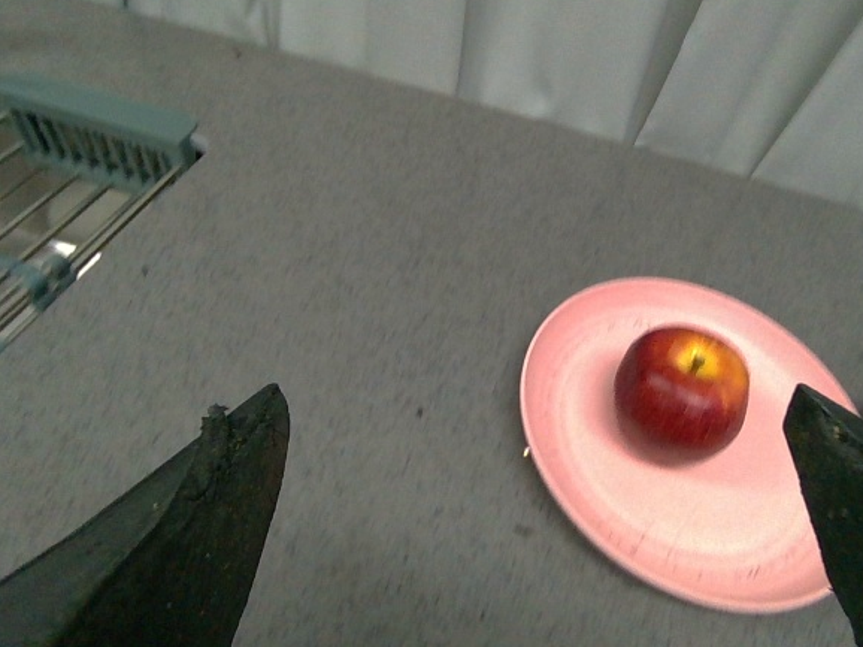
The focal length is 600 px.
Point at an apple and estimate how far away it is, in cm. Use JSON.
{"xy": [680, 386], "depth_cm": 32.5}
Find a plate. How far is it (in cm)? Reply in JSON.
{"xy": [712, 531], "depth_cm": 34.6}
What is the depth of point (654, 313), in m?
0.445
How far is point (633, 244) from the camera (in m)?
0.524
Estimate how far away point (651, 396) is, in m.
0.329
